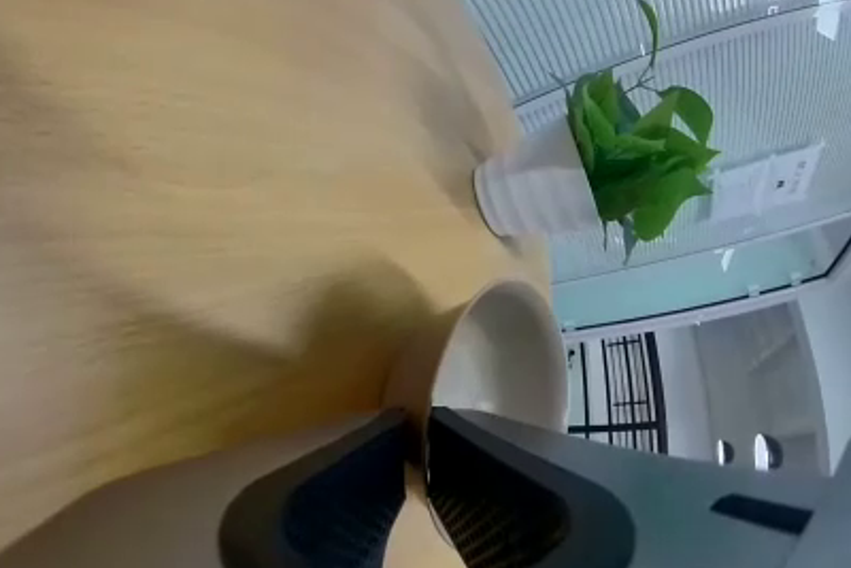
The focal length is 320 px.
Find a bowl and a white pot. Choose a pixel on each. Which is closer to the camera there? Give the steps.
Bowl: pixel (490, 354), depth ≈ 15.5 cm
White pot: pixel (532, 188), depth ≈ 25.3 cm
Compare the depths: 15.5 < 25.3
Closer to the camera: bowl
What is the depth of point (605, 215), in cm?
23.5
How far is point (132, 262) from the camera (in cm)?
7.8
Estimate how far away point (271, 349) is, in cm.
10.9
